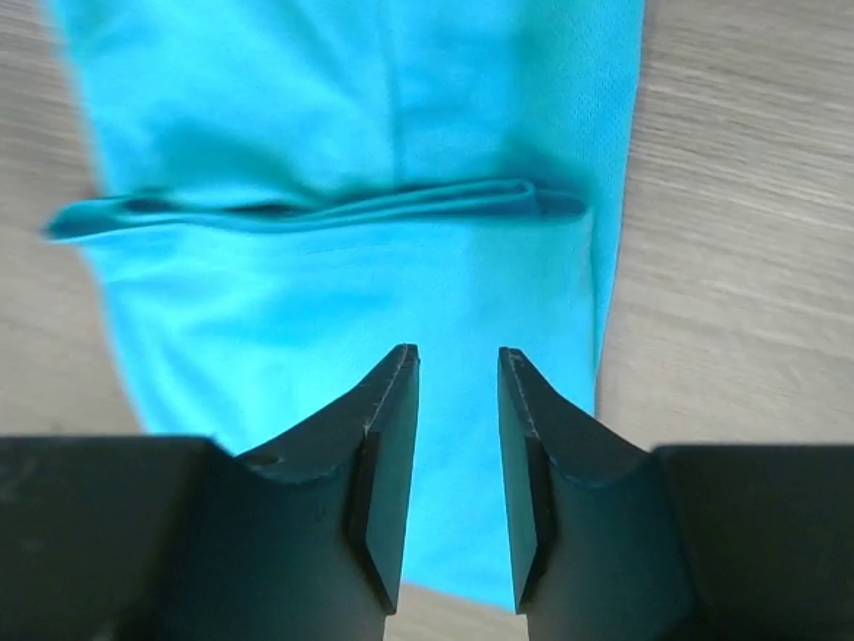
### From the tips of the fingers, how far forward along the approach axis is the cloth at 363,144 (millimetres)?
I'd say 99 millimetres.

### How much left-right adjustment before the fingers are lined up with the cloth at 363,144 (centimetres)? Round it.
Close to 4 centimetres left.

